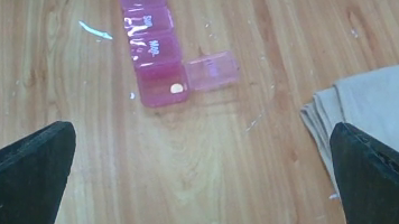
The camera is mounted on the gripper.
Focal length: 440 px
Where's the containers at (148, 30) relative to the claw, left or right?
My answer: left.

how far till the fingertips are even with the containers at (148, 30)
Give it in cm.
The containers at (148, 30) is 18.4 cm ahead.

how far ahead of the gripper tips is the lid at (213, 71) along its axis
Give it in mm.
Roughly 152 mm ahead of the tips.

